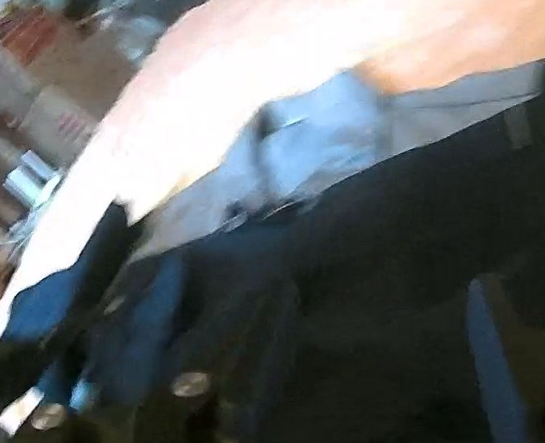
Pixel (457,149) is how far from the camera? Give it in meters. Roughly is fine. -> Around 0.26 m.
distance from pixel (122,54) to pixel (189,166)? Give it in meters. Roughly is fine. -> approx 1.68 m
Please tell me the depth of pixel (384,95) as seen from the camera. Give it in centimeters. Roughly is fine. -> That's 35 cm.
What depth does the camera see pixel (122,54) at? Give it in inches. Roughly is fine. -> It's about 78 in away.
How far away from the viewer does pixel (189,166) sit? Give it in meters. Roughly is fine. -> Maybe 0.56 m.
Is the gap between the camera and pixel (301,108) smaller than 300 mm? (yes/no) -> no
